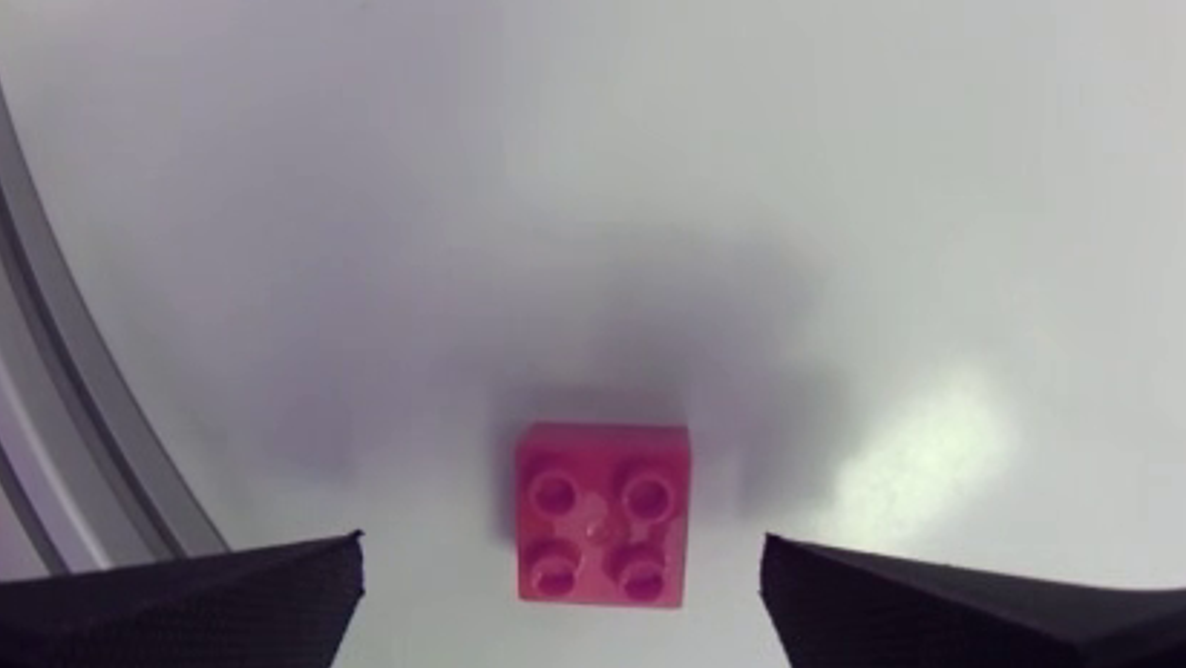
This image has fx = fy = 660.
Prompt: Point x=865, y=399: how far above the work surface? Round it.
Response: ~0 centimeters

